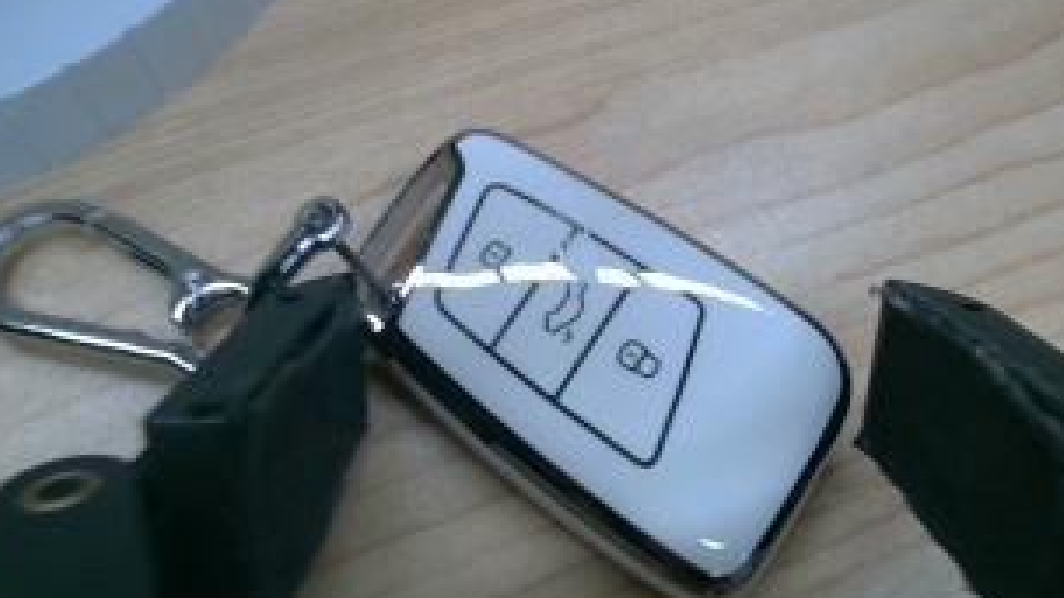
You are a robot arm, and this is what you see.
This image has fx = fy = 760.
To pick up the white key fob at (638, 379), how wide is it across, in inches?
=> 1.5 inches
